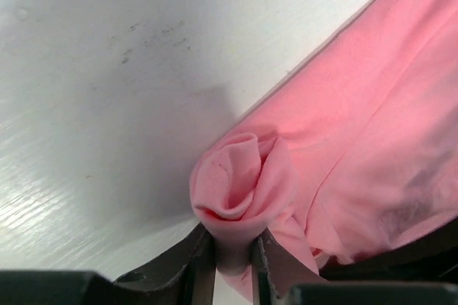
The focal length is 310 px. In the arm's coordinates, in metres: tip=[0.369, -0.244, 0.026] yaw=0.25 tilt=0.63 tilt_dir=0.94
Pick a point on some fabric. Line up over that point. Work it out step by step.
Fabric: pixel (373, 149)
Spot straight below the gripper: (222, 208)
Offset right in the picture ≈ 0.094 m
Offset up in the picture ≈ 0.020 m
Picture right, in the arm's axes = (cos(yaw), sin(yaw)) = (cos(0.25), sin(0.25)) = (0.969, 0.247)
Picture up, in the arm's axes = (-sin(yaw), cos(yaw)) = (-0.247, 0.969)
Move = offset right × picture right + offset up × picture up = 0.094 × (0.969, 0.247) + 0.020 × (-0.247, 0.969) = (0.086, 0.043) m
Goal = tip + move = (0.369, -0.244) + (0.086, 0.043) = (0.455, -0.201) m
Length of the move = √(0.086² + 0.043²) = 0.096 m
Lined up before the move (within 0.02 m)? 0.096 ≥ 0.02, so no
